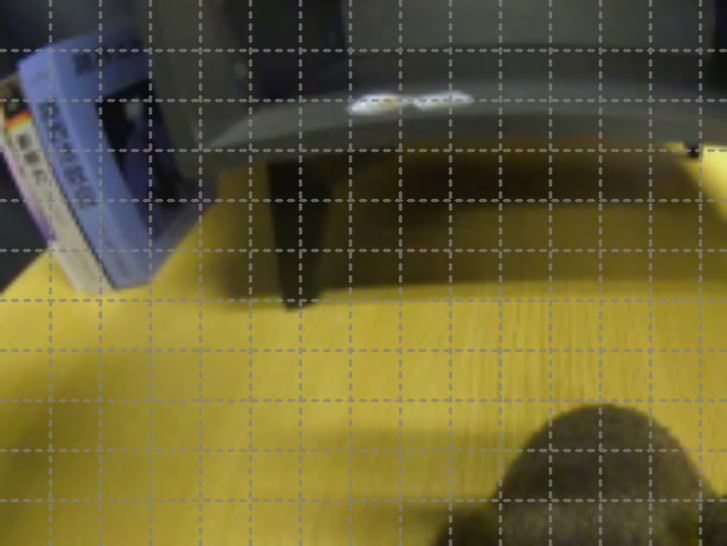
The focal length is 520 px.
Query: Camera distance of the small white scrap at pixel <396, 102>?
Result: 25.0 cm.
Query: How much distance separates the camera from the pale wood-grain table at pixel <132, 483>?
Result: 23.6 cm.
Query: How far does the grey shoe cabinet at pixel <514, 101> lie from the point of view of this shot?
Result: 22.7 cm.
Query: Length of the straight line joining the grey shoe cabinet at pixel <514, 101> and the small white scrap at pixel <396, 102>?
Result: 5.7 cm.
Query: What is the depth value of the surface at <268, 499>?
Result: 21.0 cm.
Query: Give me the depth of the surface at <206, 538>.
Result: 19.9 cm.
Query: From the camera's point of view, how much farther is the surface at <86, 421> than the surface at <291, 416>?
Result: 3.9 cm.
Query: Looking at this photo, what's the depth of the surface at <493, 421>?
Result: 21.7 cm.
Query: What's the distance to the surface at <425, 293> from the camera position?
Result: 30.6 cm.
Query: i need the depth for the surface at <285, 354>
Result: 28.9 cm.
